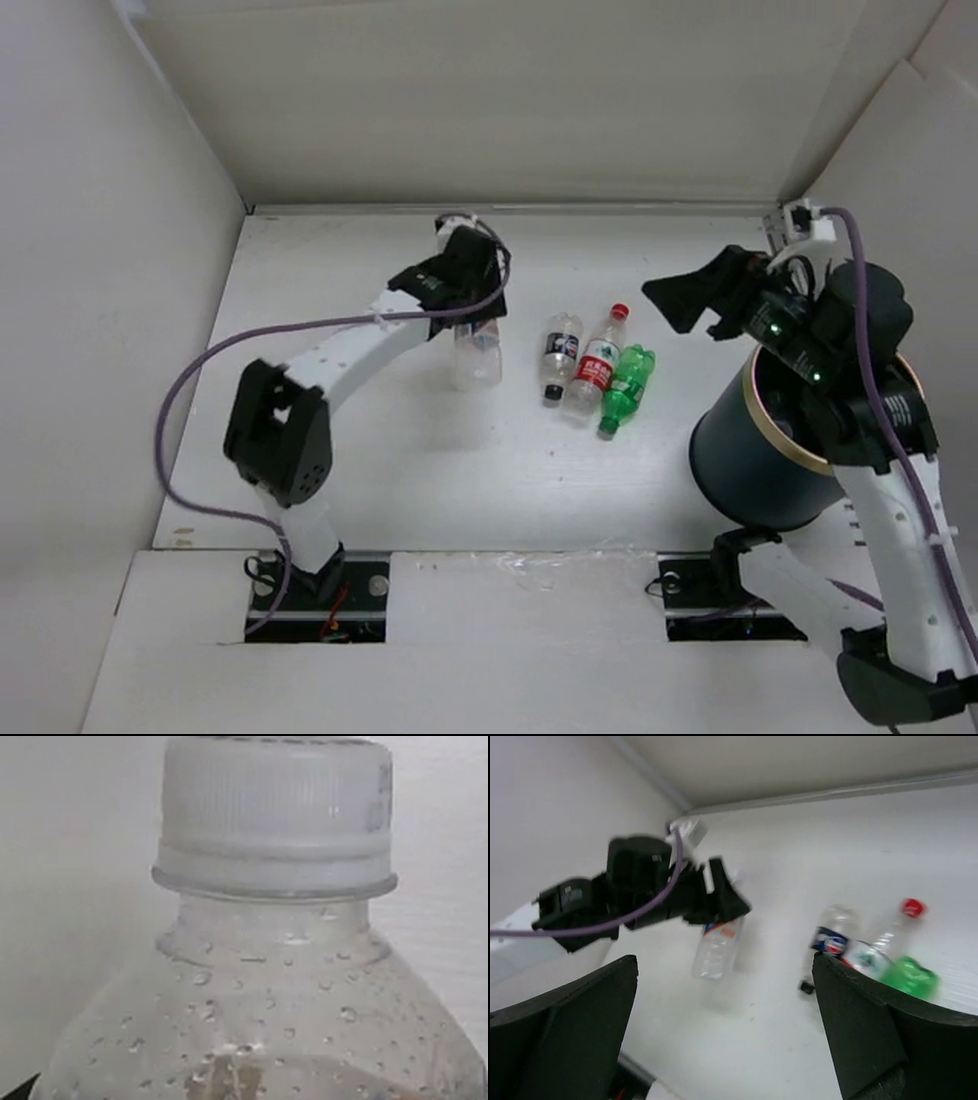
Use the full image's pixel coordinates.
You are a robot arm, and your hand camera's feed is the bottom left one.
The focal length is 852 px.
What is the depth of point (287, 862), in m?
0.10
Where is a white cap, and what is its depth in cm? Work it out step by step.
Pixel: (276, 817)
Opposite edges: (163, 816), (389, 816)
Apparent size = 389 - 163 = 226 px
Actual size ≈ 2.9 cm
Depth = focal length · actual size / apparent size = 852 · 2.9 / 226 = 10.9 cm
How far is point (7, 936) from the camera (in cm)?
24.8
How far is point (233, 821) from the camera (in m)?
0.10
